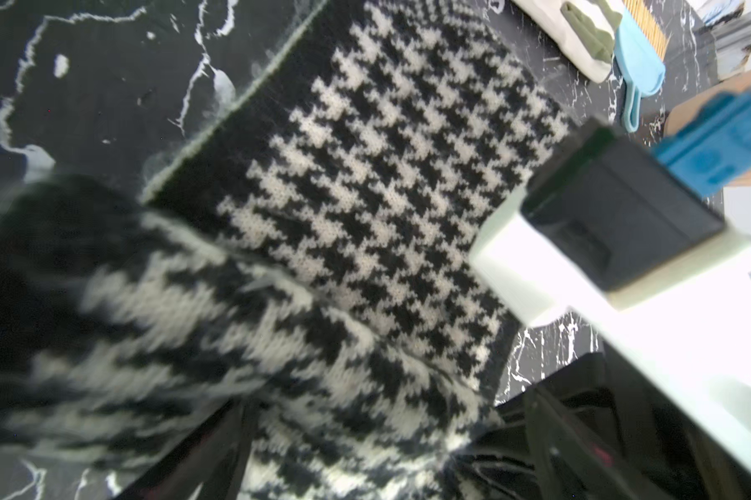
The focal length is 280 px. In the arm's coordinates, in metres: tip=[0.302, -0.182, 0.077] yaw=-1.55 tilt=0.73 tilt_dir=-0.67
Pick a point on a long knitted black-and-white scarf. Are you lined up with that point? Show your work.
Long knitted black-and-white scarf: at (341, 157)
Where the gripper would land if lowered vertically: (337, 356)
Gap right in the picture: about 0.001 m
Gap up in the picture: about 0.099 m
Picture right, in the arm's axes = (cos(yaw), sin(yaw)) = (cos(-1.55), sin(-1.55)) = (0.021, -1.000)
Picture up, in the arm's axes = (-sin(yaw), cos(yaw)) = (1.000, 0.021)
Move = gap right * picture right + gap up * picture up = 0.001 * (0.021, -1.000) + 0.099 * (1.000, 0.021) = (0.099, 0.001) m
Target = tip + move = (0.302, -0.182) + (0.099, 0.001) = (0.401, -0.181) m
Distance to move = sqrt(0.099^2 + 0.001^2) = 0.099 m
Lined up (within 0.02 m)? 0.099 >= 0.02, so no
